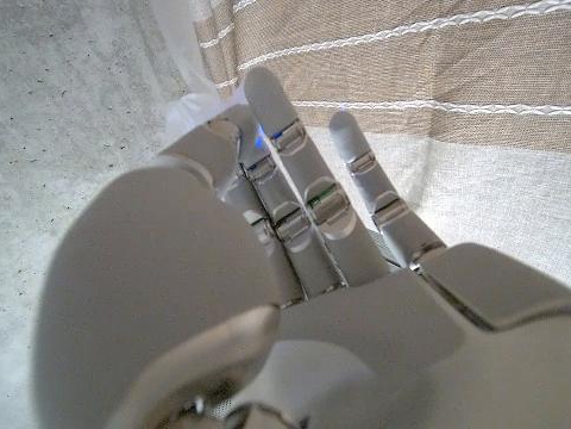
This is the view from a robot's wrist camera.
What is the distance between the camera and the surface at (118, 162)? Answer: roughly 76.6cm
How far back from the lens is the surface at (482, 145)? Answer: roughly 40.8cm
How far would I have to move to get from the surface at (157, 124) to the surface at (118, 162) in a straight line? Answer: roughly 15.0cm
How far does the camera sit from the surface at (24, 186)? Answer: roughly 64.3cm
